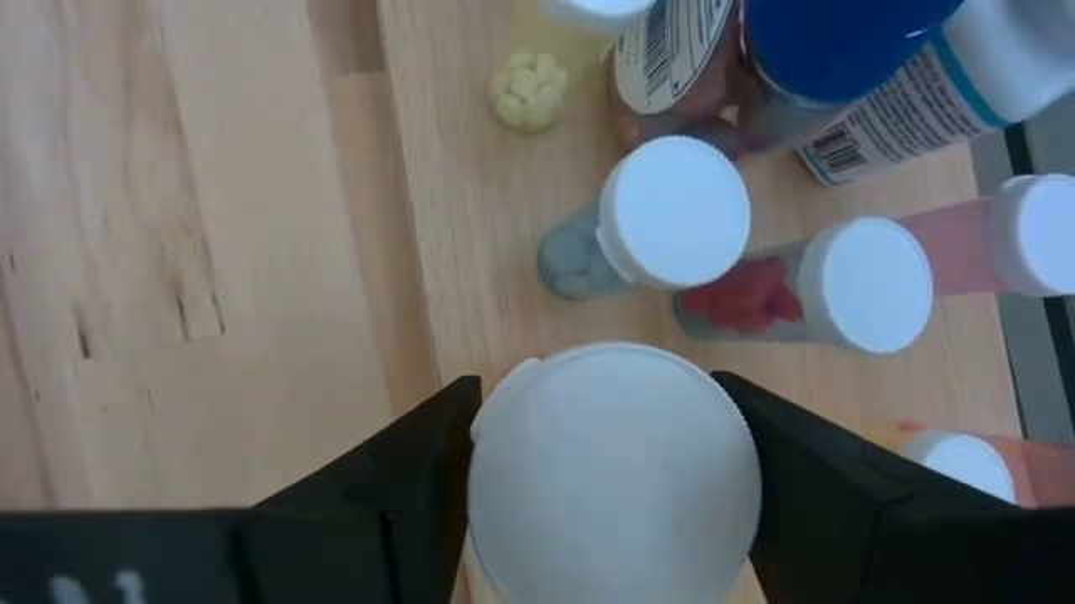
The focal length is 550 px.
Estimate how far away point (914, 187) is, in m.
0.18
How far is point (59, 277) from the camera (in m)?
0.16
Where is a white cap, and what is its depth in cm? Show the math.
Pixel: (613, 497)
Edges: (471, 473), (760, 473)
Size in pixels = 760 - 471 = 289 px
Actual size ≈ 4.3 cm
Distance = focal length · actual size / size in pixels = 550 · 4.3 / 289 = 8.2 cm
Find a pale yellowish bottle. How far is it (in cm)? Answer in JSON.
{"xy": [540, 78], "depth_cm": 14.6}
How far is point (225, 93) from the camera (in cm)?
17.5
